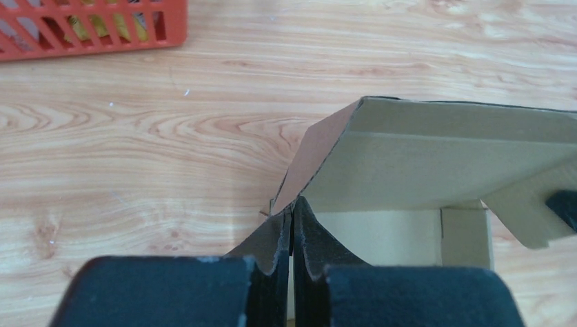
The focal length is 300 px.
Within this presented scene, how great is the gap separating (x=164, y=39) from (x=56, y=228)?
17.7 cm

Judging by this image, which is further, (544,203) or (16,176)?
(16,176)

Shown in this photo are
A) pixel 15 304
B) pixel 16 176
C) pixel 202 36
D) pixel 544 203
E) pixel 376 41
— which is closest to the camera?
pixel 544 203

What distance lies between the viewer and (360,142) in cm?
14.0

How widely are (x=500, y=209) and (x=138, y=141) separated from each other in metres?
0.295

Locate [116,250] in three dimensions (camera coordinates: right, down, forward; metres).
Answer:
(-0.134, 0.068, 0.232)

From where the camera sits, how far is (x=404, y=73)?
338 mm

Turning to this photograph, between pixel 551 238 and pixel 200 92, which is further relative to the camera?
pixel 200 92

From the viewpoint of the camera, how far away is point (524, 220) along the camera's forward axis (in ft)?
0.665

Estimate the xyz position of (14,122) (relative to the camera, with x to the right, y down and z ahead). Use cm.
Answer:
(-22.0, -3.3, 24.3)

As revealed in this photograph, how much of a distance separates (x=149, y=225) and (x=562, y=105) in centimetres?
50.8

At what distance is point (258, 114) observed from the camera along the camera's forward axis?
288 mm

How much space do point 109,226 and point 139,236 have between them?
0.024 m

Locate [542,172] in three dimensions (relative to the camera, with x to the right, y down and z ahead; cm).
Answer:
(16.3, 0.6, 18.5)

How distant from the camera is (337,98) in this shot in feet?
1.020

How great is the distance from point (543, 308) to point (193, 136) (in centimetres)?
38.6

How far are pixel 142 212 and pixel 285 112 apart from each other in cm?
15.5

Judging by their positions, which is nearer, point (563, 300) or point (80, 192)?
point (80, 192)

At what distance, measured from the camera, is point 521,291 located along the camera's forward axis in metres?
0.293

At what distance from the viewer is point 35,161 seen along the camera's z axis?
0.238 m

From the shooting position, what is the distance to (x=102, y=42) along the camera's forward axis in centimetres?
24.8

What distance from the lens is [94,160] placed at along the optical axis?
0.247 m

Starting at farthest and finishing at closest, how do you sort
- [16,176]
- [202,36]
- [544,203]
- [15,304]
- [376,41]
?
[376,41] → [202,36] → [16,176] → [15,304] → [544,203]
